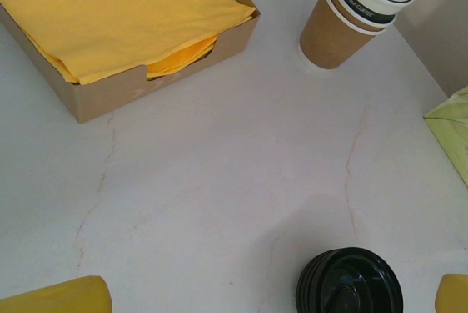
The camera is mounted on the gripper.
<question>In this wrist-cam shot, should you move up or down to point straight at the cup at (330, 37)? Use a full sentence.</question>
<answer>To be aimed dead at the cup at (330, 37), I should move in my camera view up.</answer>
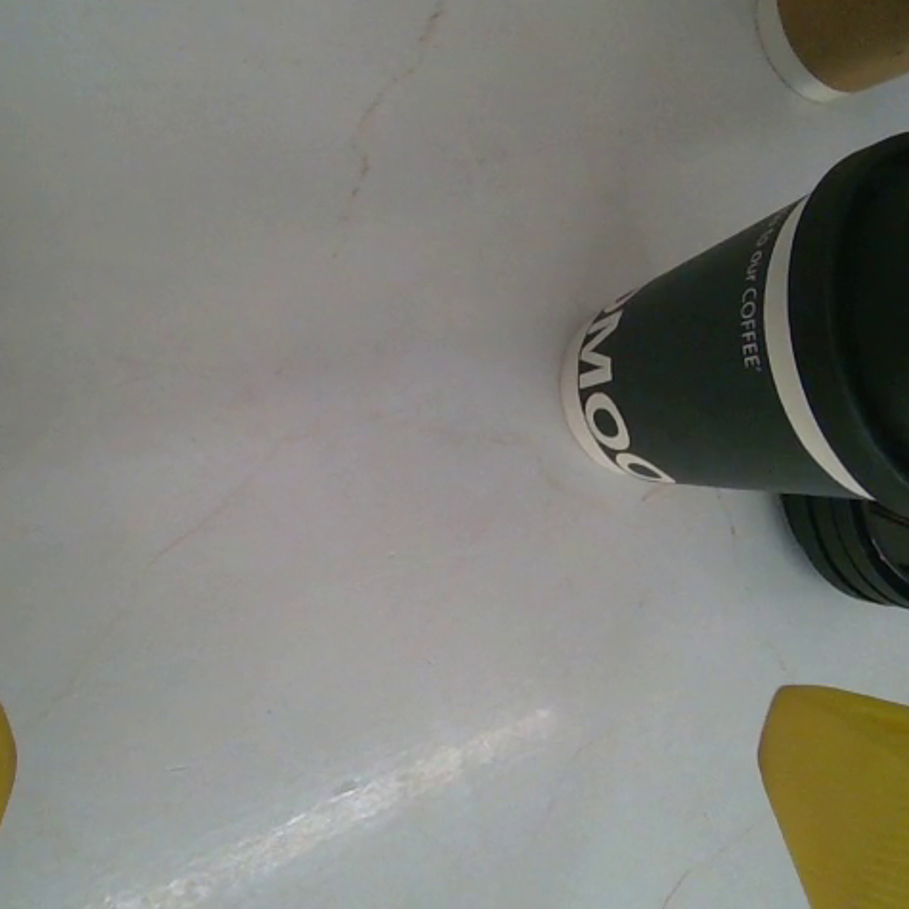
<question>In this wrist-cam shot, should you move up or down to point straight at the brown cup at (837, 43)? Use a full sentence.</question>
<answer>To be aimed dead at the brown cup at (837, 43), I should move in my camera view up.</answer>
